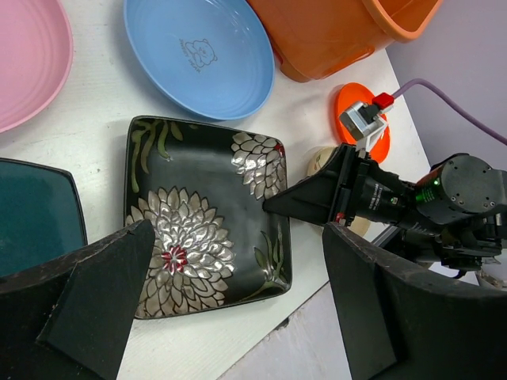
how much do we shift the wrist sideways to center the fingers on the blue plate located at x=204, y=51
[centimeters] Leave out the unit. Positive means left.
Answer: 5.1
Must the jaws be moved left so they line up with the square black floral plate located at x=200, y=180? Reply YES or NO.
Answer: YES
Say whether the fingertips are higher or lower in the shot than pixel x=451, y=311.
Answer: higher
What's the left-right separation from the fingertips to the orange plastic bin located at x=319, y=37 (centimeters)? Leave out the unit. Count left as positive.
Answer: -9.5
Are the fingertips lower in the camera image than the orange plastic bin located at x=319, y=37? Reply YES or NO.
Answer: YES
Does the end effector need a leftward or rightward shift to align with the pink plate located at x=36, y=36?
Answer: left
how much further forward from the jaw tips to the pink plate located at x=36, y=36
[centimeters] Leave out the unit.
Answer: 20.8
